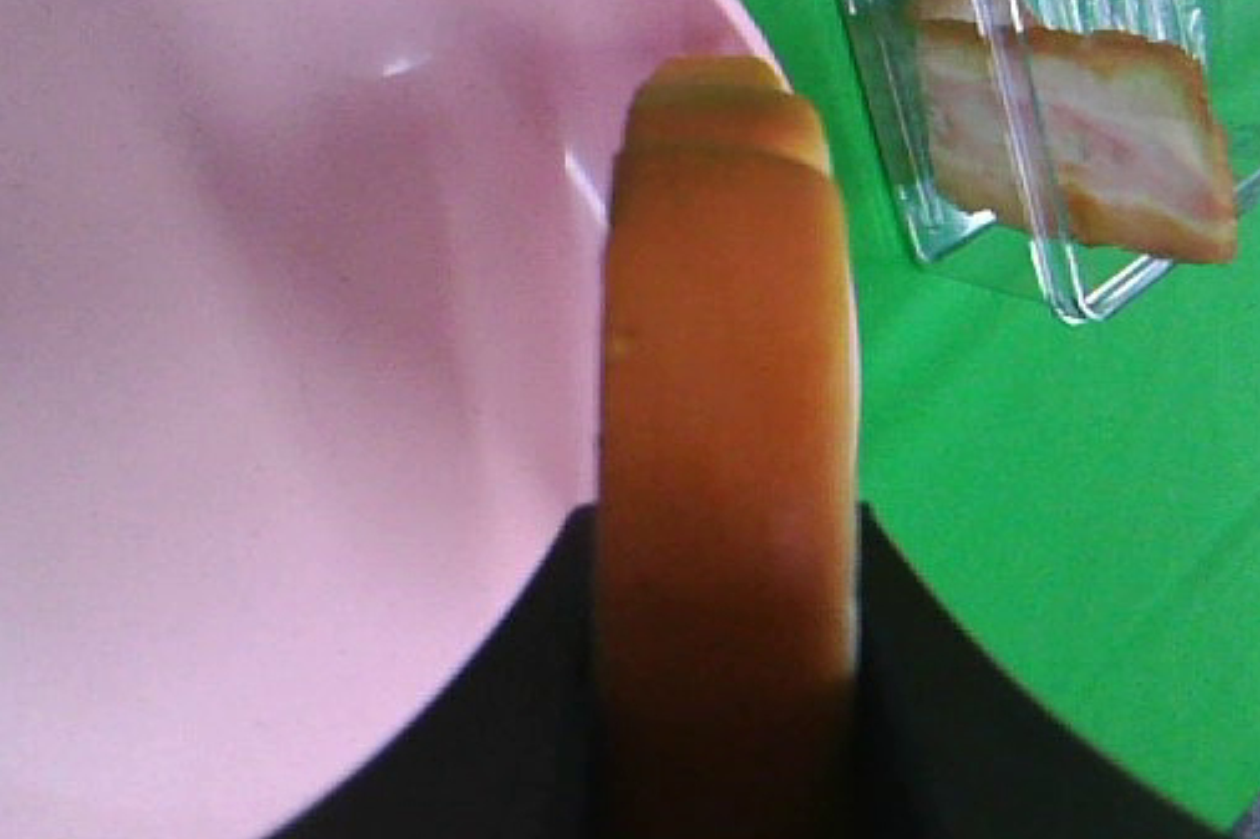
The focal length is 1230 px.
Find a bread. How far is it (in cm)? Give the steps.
Location: (728, 541)
Edges: (601, 489), (852, 489)
Apparent size = 852 - 601 = 251 px
Real size ≈ 1.7 cm
Distance from the camera = focal length * real size / apparent size = 1230 * 1.7 / 251 = 8.3 cm
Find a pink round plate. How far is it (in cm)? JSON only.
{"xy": [292, 31], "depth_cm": 19.5}
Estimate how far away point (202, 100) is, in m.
0.188
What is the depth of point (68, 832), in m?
0.185
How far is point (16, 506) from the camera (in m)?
0.177
